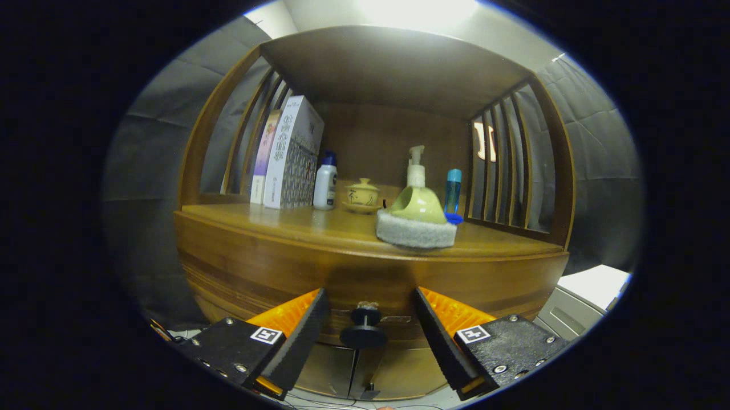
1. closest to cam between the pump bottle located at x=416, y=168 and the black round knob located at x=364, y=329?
The black round knob.
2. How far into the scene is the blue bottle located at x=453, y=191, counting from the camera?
404mm.
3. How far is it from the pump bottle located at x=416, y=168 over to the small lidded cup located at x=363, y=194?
149mm.
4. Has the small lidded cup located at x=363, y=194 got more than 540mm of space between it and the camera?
Nope.
